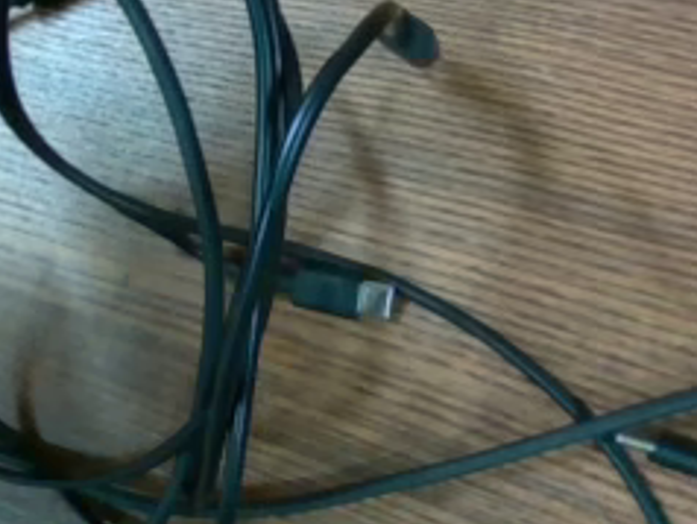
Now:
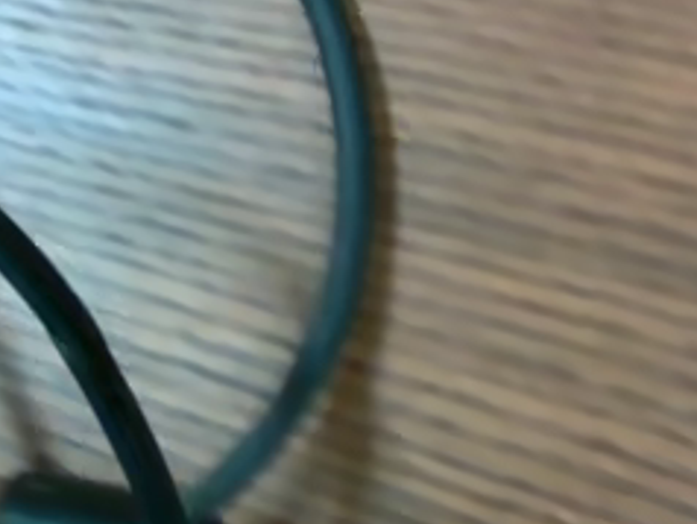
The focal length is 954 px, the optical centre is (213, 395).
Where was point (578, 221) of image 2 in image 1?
[467, 173]
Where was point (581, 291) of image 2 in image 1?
[467, 204]
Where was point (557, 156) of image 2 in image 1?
[459, 146]
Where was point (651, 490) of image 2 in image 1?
[496, 288]
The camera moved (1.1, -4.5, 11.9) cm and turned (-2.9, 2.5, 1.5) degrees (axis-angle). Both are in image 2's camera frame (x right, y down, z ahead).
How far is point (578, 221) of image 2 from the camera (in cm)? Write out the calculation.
Same point in image 1: (467, 173)
Lens distortion: small
Corrected for the turn = (467, 173) rotated by (2.9, -2.5, -1.5) degrees = (419, 118)
Parallax in x = 419 - 578 = -159 px
Pixels from centre = 419 - 213 = 206 px
Depth = (focal length * move right - pixels from centre * move ahead) / parallax = (954 * 1.1 - 206 * 11.9) / (-159) = (1049.4 - 2451.4) / (-159) = -1402 / (-159) = 8.8 cm
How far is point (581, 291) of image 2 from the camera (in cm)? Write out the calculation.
Same point in image 1: (467, 204)
Lens distortion: small
Corrected for the turn = (467, 204) rotated by (2.9, -2.5, -1.5) degrees = (420, 149)
Parallax in x = 420 - 581 = -161 px
Pixels from centre = 420 - 213 = 207 px
Depth = (focal length * move right - pixels from centre * move ahead) / parallax = (954 * 1.1 - 207 * 11.9) / (-161) = (1049.4 - 2463.3) / (-161) = -1413.9 / (-161) = 8.8 cm
